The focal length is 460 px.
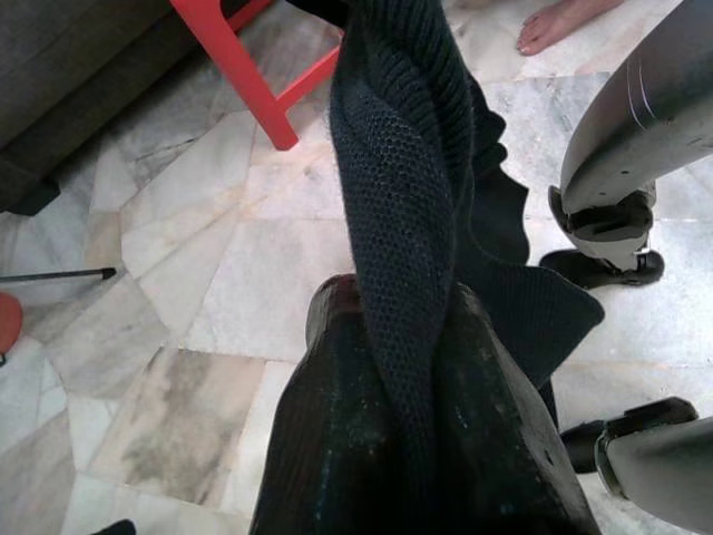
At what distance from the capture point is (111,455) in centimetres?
95.1

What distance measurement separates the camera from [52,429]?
3.342ft

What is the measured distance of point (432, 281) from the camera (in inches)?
2.41

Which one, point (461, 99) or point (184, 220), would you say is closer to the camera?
point (461, 99)

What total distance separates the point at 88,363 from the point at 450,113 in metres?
1.187

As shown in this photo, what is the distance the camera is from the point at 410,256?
0.197 ft

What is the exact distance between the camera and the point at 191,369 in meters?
0.944

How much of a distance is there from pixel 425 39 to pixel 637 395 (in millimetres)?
777

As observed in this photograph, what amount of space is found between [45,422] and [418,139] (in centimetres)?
127.7

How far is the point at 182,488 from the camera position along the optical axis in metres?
0.877

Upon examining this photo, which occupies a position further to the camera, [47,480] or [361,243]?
[47,480]

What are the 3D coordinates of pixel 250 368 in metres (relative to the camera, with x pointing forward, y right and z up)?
(0.907, -0.221, -0.209)

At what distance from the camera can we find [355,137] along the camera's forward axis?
6.5 cm

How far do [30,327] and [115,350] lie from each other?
0.294 meters

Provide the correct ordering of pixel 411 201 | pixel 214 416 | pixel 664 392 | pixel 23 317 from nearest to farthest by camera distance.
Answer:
pixel 411 201 < pixel 664 392 < pixel 214 416 < pixel 23 317

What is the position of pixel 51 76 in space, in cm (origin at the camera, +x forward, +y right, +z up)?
(96.9, -67.1, 41.4)

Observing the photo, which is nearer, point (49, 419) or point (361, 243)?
point (361, 243)

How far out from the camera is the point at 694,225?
722mm

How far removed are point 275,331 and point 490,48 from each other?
760 mm

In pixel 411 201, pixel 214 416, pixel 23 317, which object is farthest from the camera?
pixel 23 317

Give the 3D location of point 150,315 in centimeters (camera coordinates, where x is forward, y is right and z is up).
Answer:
(101.2, -47.3, -11.5)

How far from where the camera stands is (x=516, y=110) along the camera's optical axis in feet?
2.974

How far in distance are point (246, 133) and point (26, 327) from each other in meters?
0.746
